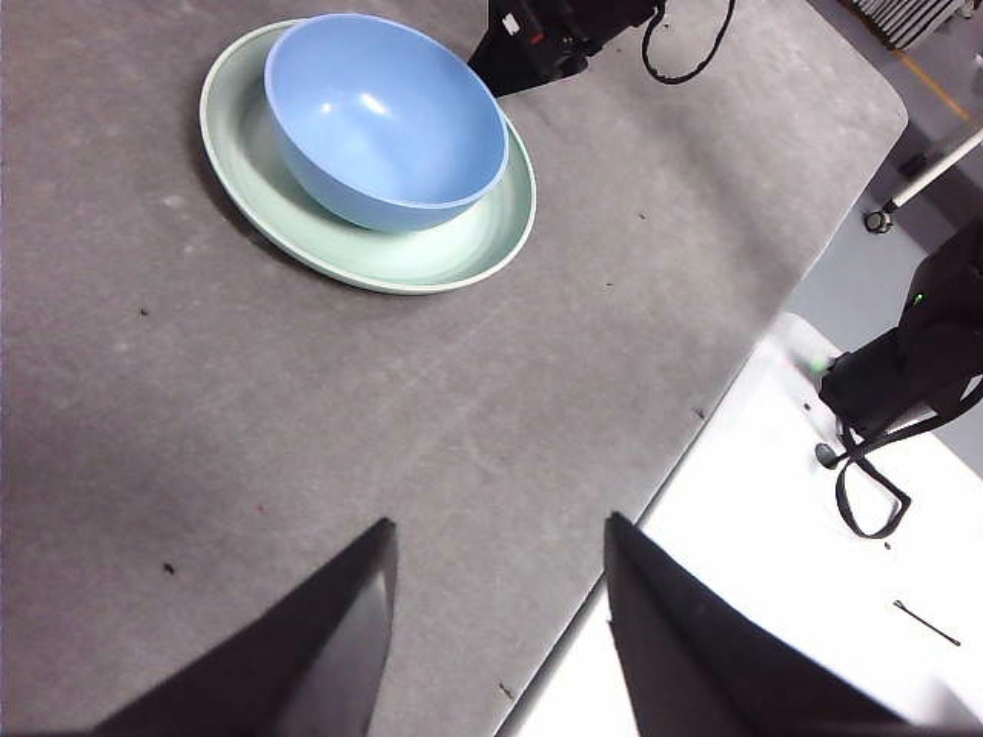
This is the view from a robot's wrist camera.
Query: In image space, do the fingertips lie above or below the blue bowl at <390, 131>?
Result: Below.
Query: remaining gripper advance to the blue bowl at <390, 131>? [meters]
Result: Approx. 0.370 m.
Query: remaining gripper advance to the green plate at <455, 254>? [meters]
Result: Approx. 0.323 m.
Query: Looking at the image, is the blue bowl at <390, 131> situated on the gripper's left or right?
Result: Left.
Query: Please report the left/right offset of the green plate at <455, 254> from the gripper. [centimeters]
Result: Left: 3.0 cm.
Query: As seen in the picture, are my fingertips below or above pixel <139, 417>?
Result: Below.
